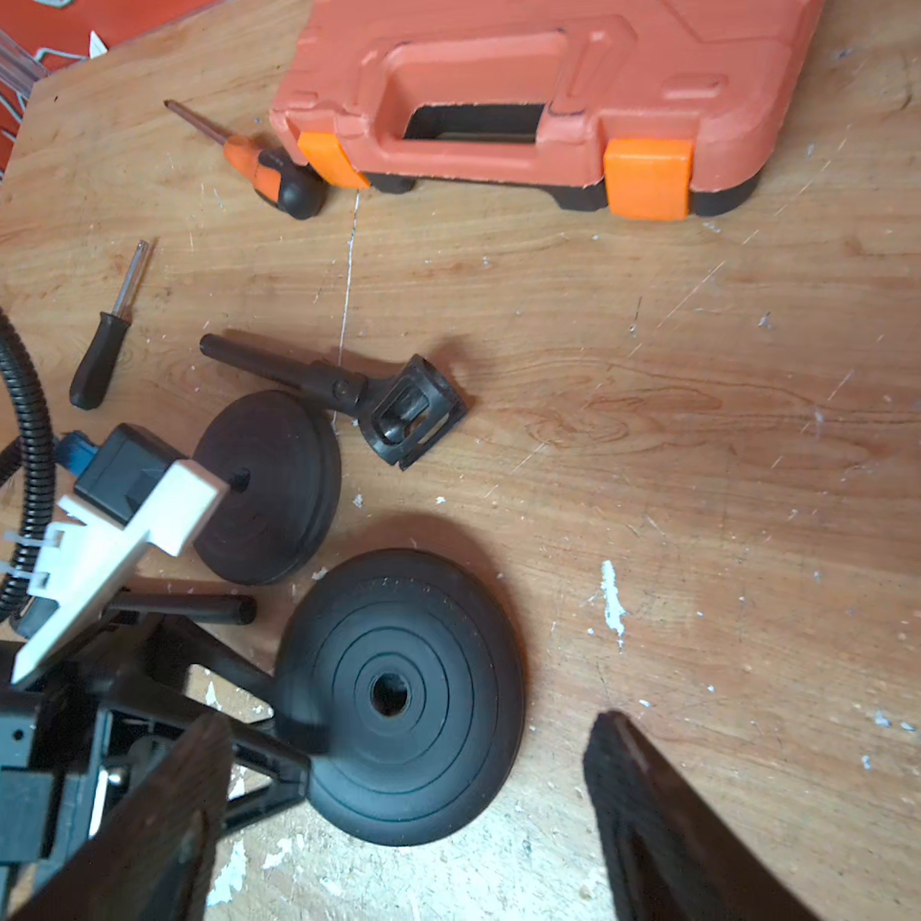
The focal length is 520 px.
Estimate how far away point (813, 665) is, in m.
0.188
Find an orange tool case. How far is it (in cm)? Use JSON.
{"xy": [620, 103], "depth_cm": 20.6}
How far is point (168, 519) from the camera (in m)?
0.201
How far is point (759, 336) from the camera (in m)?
0.218
